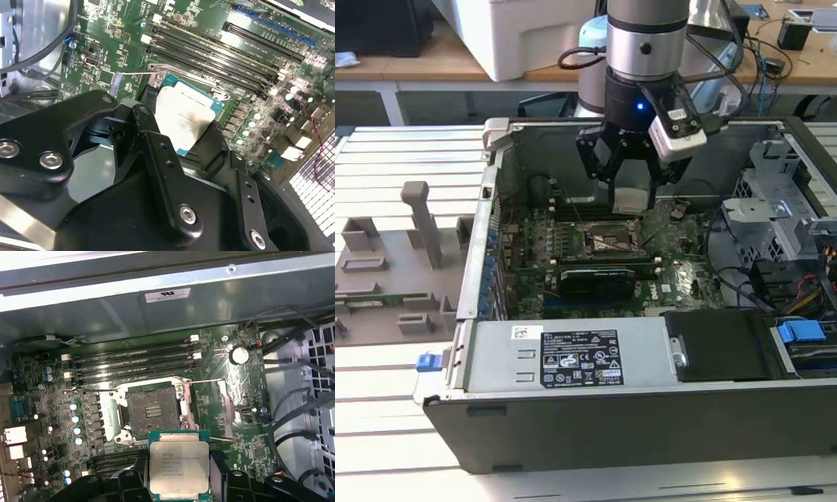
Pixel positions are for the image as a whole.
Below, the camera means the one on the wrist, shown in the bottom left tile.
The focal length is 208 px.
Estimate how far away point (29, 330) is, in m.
0.178
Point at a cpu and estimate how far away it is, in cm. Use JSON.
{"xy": [179, 467], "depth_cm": 14.8}
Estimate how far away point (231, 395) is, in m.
0.256
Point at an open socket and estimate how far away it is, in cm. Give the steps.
Position in the image: (153, 412)
Edge pixels: (118, 416), (190, 405)
Size in the image = sqrt((190 - 118)**2 + (416 - 405)**2) = 73 px
Actual size ~ 8.7 cm
Distance from the camera = focal length * actual size / size in the image = 208 * 8.7 / 73 = 24.8 cm
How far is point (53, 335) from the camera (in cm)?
20.8
